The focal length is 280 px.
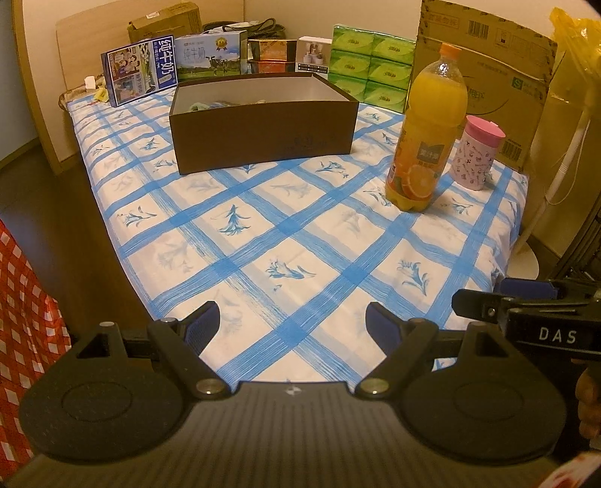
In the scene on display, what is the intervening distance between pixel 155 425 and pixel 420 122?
41.3 centimetres

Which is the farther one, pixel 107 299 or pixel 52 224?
pixel 52 224

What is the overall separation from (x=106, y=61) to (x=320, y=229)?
956 millimetres

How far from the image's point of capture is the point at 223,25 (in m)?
1.434

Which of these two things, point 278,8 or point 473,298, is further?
point 278,8

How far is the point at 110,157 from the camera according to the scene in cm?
52.5

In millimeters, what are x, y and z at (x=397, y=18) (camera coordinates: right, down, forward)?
(510, -1067, 978)

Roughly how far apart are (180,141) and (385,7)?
1300 mm

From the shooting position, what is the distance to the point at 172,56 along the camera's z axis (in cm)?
84.3

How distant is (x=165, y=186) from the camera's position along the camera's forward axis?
44.8 cm

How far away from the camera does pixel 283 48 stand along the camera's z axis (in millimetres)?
850

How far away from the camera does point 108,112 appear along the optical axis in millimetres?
758

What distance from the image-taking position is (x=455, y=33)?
1.625ft

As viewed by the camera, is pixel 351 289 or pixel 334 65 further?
pixel 334 65

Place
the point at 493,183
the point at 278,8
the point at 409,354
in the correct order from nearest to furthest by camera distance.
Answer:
the point at 409,354, the point at 493,183, the point at 278,8

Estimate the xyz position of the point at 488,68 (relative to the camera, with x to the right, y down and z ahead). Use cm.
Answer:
(50.1, -43.6, 48.7)

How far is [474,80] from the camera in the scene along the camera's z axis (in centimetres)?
53.7

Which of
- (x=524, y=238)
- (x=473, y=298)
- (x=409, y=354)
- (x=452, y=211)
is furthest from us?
(x=524, y=238)

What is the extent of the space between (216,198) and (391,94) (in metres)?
0.660

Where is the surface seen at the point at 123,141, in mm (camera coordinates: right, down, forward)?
(-428, -243, 581)

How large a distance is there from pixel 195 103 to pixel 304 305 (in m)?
0.507

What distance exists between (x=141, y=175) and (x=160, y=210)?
0.418 feet

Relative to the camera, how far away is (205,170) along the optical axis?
480mm
